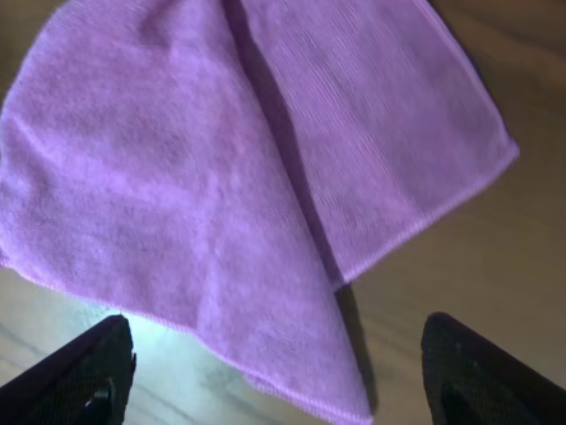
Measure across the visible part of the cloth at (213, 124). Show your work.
Actual size ≈ 23.2 cm
Edge pixels: (36, 42), (427, 224)
Size in the image = √((427 − 36)² + (224 − 42)²) = 431 px
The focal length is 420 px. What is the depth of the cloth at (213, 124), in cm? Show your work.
Distance = focal length × actual size / size in the image = 420 × 23.2 / 431 = 22.6 cm
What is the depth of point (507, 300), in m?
0.23
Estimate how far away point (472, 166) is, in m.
0.23
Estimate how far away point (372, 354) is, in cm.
24.5
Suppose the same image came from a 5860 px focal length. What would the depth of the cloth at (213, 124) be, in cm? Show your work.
Distance = focal length × actual size / size in the image = 5860 × 23.2 / 431 = 315.4 cm
